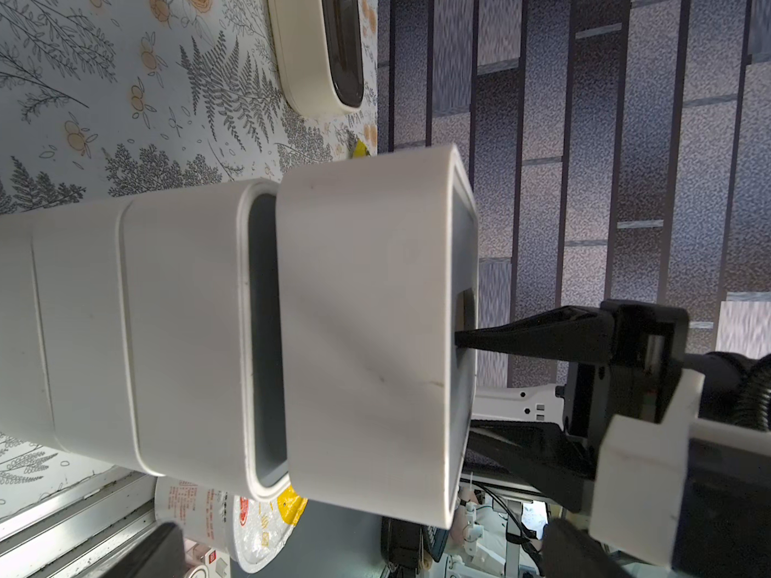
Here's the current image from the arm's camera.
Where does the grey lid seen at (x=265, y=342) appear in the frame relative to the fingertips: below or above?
above
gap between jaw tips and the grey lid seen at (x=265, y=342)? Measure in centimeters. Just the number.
7.2
